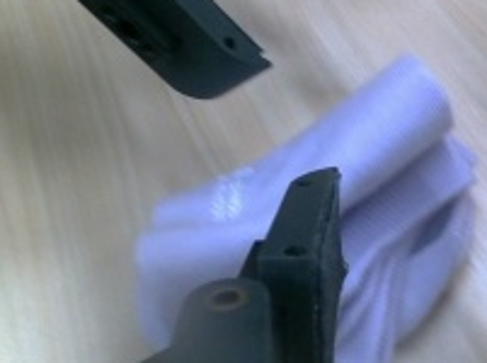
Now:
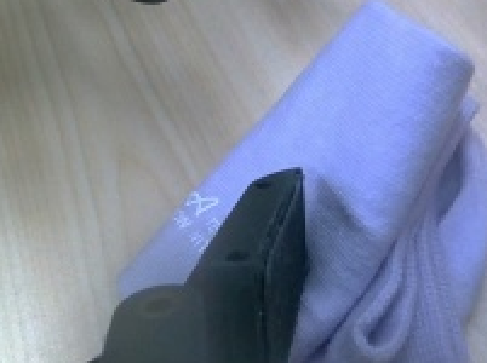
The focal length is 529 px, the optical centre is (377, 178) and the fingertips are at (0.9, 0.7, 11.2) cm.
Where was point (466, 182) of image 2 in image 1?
[444, 235]
